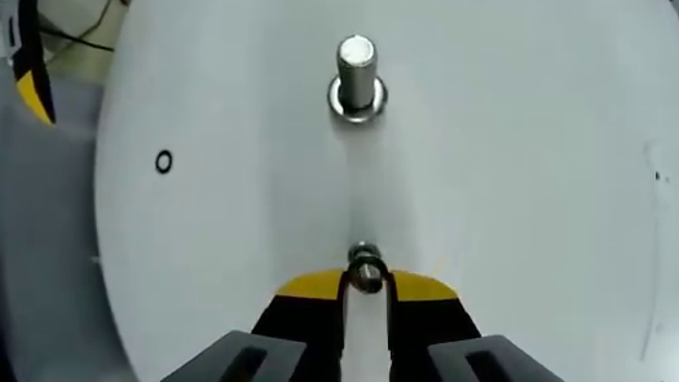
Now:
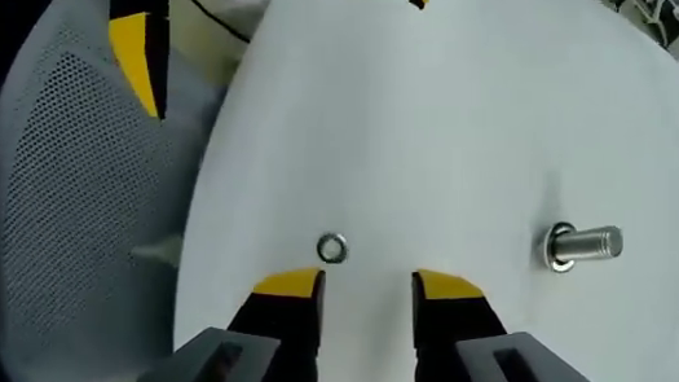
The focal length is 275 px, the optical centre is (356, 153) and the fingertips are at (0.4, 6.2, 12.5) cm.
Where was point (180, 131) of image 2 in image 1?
[71, 133]
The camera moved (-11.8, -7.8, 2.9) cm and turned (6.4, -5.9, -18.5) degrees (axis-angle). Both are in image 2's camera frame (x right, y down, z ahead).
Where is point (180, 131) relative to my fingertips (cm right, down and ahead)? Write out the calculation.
In image 1: (71, 133)
Lens distortion: too large to triangulate
Estimated depth ≈ 17.7 cm
Right of the camera ≈ -13.3 cm
Down from the camera ≈ -1.7 cm
From the fingertips = (right, down, depth) - fingertips = (-13.3, -1.7, 17.7) - (0.4, 6.2, 12.5) = (-13.7, -7.9, 5.2) cm
Would the fingertips close on that exact spot? no
